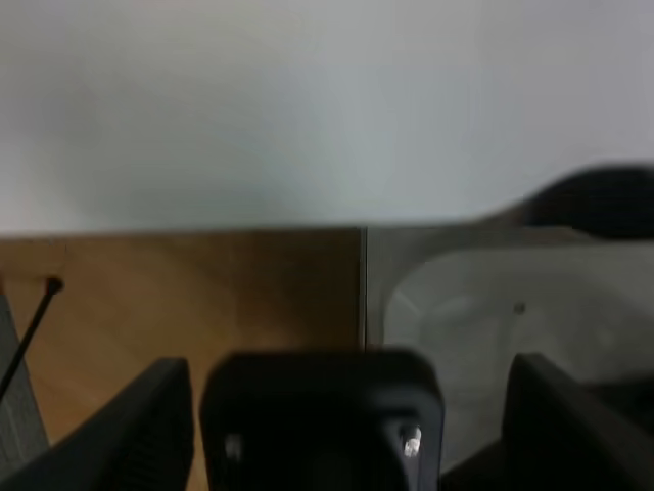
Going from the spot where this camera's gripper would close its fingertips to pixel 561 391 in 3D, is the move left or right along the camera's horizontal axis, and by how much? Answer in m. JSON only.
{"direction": "right", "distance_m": 0.034}

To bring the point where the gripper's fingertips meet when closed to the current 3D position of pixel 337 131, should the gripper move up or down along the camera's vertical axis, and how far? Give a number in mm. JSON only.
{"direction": "up", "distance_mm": 82}

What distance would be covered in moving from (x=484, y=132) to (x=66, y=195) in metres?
0.188

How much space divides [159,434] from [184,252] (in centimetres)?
107.4

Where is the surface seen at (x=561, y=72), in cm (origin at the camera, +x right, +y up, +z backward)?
(9.6, 7.5, -26.4)

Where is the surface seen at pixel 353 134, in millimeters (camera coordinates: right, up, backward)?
(9, 51, -272)

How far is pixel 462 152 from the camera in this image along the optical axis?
0.916 feet

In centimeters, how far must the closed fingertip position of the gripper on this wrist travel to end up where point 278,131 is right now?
16.9

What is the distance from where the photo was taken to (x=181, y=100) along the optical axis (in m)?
0.261

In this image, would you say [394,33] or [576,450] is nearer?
[576,450]

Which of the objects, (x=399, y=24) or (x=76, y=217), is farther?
(x=76, y=217)

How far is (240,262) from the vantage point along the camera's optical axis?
3.811ft

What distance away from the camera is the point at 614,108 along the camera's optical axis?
27.4 cm

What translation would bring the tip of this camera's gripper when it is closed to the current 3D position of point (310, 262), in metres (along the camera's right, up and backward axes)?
(-0.046, 0.006, -1.023)

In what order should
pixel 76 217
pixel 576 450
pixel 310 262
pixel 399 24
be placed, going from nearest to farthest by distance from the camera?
pixel 576 450 → pixel 399 24 → pixel 76 217 → pixel 310 262

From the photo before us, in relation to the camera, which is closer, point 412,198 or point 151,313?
point 412,198

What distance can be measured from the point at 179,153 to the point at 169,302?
0.970m

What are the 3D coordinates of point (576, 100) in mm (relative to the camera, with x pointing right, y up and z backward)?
(106, 64, -271)

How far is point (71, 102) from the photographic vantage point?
26.0 centimetres

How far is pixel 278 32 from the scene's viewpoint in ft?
0.820

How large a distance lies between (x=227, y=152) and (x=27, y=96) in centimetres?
8.3

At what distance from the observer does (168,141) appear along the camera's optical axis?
27.0 centimetres

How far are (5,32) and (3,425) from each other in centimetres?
132.7

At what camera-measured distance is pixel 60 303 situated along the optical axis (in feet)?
3.925

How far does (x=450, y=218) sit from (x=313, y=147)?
2.93 inches

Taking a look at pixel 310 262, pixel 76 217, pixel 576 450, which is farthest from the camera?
pixel 310 262

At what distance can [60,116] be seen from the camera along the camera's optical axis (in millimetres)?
262
